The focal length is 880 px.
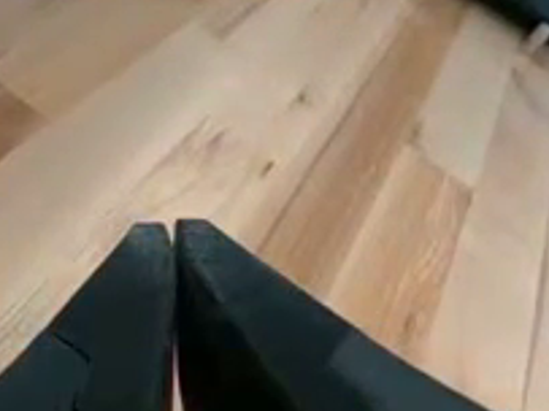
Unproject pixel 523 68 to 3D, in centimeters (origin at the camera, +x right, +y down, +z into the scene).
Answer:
(17.6, -10.1, 67.4)

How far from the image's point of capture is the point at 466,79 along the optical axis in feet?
1.99

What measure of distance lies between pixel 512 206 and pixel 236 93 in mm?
169

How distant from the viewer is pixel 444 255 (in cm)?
43.9

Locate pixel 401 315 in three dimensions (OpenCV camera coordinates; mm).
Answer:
(50, 45, 390)

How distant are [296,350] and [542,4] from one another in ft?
2.37

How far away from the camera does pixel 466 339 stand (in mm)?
404

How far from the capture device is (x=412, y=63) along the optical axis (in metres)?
0.58

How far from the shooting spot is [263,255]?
1.209 feet

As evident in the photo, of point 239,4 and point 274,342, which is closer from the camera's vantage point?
point 274,342

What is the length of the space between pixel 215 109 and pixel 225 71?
3.7cm

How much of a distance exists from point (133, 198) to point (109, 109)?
5.2 cm

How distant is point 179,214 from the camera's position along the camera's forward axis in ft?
1.17

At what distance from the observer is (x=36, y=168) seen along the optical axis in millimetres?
329

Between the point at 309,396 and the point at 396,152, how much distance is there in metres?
0.42

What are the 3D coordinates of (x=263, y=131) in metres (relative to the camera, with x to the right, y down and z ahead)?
(-0.007, -0.037, 0.433)

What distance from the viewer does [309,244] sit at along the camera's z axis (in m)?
0.39

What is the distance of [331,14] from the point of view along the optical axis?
57.1cm

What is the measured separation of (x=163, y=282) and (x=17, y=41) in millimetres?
319
